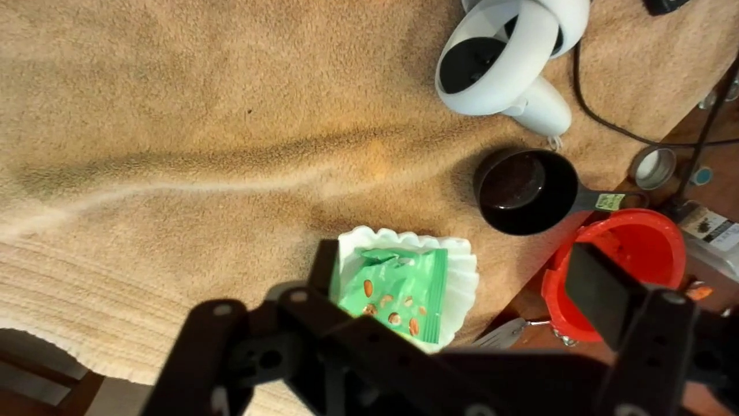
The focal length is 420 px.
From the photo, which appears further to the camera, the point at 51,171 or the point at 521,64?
the point at 51,171

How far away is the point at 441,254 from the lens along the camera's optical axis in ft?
1.298

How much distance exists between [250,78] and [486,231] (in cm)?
26.1

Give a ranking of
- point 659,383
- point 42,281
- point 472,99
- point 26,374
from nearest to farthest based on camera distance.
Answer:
point 659,383 < point 472,99 < point 42,281 < point 26,374

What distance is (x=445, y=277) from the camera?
1.289ft

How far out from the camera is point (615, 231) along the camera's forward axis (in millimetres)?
439

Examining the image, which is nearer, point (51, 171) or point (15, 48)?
point (15, 48)

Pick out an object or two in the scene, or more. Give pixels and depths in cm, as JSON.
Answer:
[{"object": "slim handle", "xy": [594, 200], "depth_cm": 38.1}, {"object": "shiny green packet", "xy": [398, 288], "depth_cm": 36.8}]

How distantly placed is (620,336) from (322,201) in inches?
11.38

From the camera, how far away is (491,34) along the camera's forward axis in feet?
1.033

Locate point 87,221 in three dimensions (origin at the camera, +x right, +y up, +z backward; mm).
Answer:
(-244, -10, -363)

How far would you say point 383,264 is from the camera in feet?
1.230

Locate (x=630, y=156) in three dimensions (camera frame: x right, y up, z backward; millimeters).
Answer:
(250, 51, -412)

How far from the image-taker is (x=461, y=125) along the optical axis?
0.371 metres

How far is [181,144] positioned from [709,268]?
576 mm

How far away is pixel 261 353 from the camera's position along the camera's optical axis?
11.2 centimetres

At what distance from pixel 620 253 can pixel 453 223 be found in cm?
19.6

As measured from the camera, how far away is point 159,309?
406mm
